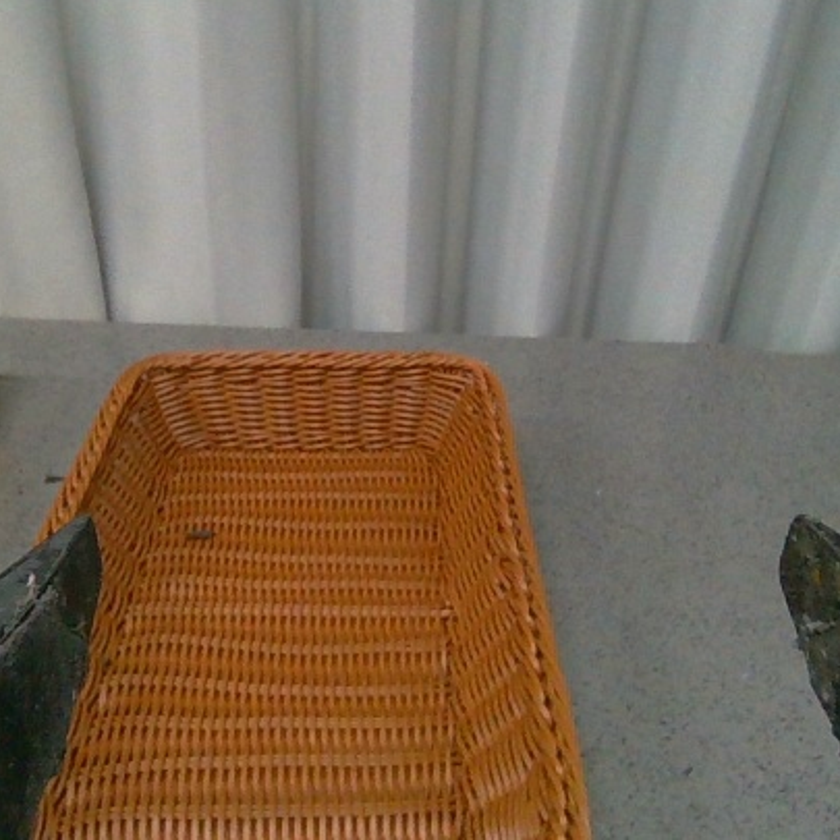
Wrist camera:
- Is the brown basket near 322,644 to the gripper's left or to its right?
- Left.
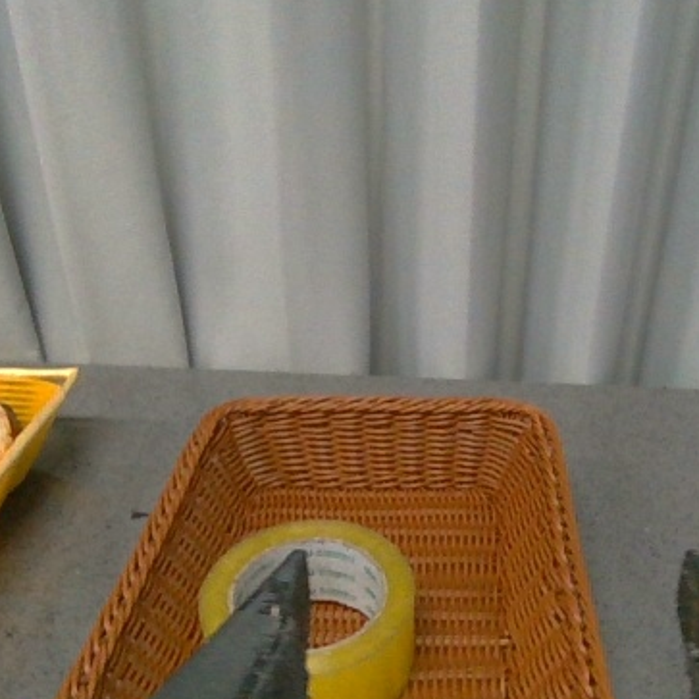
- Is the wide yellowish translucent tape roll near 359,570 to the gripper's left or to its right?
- Left.
